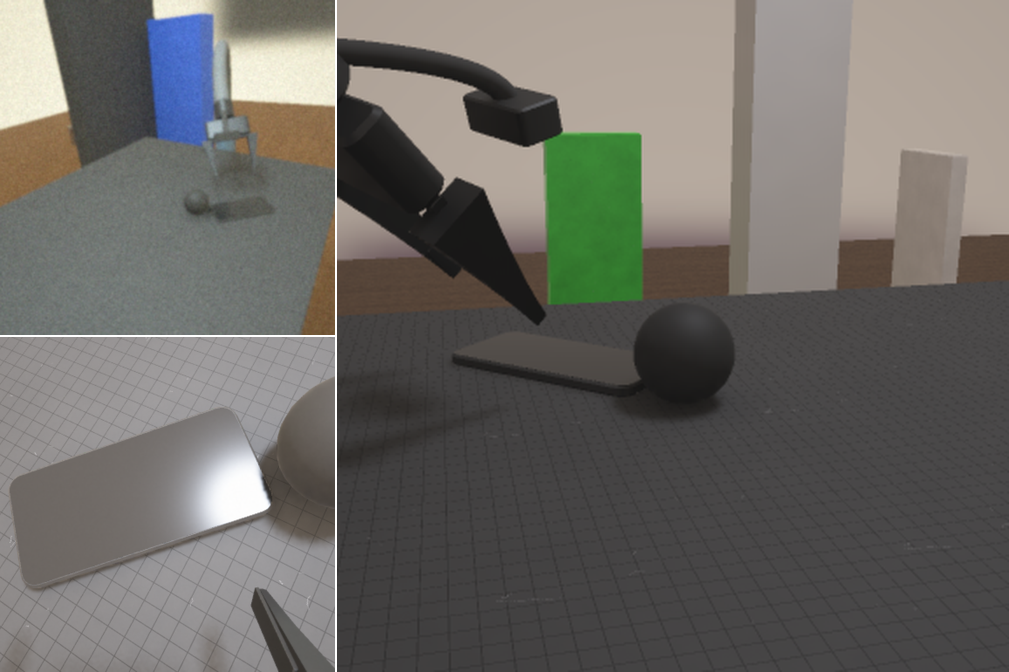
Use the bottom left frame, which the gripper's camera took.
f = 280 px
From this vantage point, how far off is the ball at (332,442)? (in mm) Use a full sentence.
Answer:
The camera is separated from the ball at (332,442) by 120 mm.
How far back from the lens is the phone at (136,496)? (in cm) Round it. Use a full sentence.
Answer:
The distance from the camera to the phone at (136,496) is 17 cm.
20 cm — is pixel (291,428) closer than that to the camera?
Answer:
Yes
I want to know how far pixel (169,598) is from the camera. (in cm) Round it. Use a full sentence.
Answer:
From the viewpoint of this photo, pixel (169,598) is 16 cm away.
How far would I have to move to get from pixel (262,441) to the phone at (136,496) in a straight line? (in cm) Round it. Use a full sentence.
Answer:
The 3D distance between pixel (262,441) and the phone at (136,496) comes to 9 cm.
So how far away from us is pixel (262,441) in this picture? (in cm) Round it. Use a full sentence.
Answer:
Pixel (262,441) appears at a camera distance of 19 cm.
